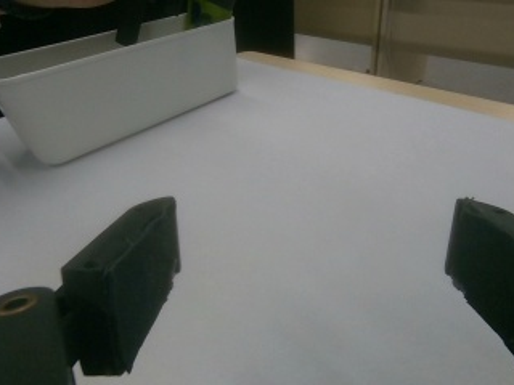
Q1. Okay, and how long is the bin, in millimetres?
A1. 258 mm.

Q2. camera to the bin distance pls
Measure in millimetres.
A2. 366 mm.

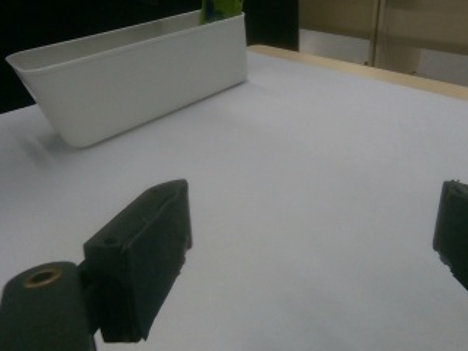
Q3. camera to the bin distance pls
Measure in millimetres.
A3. 361 mm.

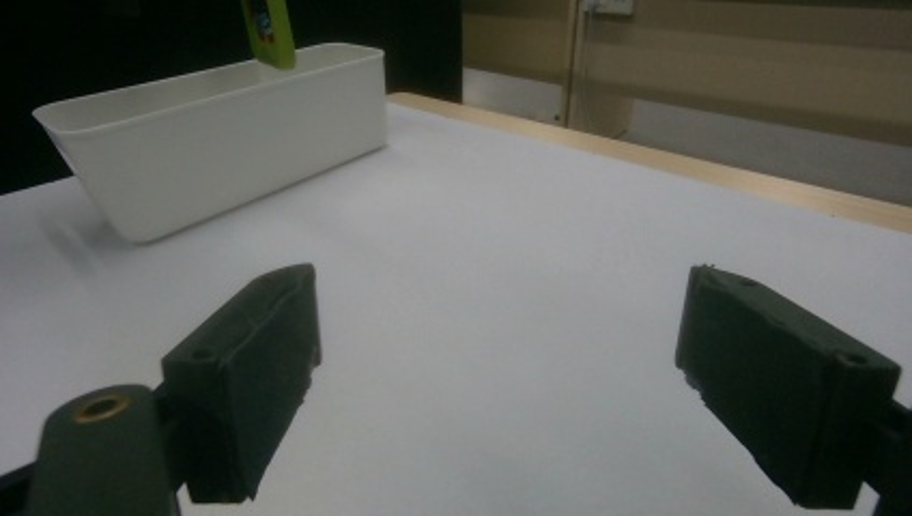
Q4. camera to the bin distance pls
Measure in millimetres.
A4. 363 mm.

